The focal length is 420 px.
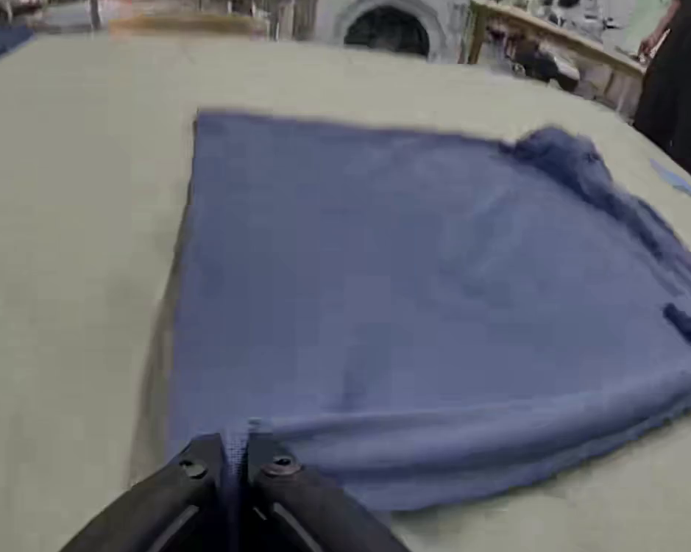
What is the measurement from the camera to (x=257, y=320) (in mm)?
250

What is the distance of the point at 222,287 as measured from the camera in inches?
10.29

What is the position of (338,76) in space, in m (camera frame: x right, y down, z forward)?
(0.001, -0.348, 0.690)

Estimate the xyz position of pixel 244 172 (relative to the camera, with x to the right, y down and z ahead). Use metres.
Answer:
(-0.089, -0.095, 0.365)

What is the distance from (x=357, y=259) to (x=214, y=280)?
10.8cm

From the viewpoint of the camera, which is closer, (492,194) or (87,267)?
(87,267)

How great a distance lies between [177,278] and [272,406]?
0.111 meters

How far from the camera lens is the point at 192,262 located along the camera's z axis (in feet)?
0.887

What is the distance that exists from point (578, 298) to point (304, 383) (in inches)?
10.77

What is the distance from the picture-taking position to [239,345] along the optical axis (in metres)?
0.234

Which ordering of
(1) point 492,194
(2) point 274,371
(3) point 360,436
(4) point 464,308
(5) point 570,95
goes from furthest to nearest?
(5) point 570,95
(1) point 492,194
(4) point 464,308
(2) point 274,371
(3) point 360,436

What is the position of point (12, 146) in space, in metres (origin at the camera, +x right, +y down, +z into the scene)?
(-0.335, -0.136, 0.321)

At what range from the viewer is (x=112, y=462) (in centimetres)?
16.4

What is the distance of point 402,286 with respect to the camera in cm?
30.8

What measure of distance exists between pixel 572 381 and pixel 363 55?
2.790ft

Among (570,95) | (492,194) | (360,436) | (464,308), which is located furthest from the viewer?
(570,95)

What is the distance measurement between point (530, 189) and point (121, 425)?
0.486m

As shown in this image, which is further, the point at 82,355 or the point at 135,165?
the point at 135,165

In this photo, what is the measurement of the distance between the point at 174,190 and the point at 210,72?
0.371 m

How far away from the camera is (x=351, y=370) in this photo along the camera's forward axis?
0.244 metres

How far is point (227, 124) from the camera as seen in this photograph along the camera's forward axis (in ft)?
1.391

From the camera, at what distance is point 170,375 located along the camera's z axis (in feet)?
0.677

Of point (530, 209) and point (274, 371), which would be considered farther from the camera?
point (530, 209)
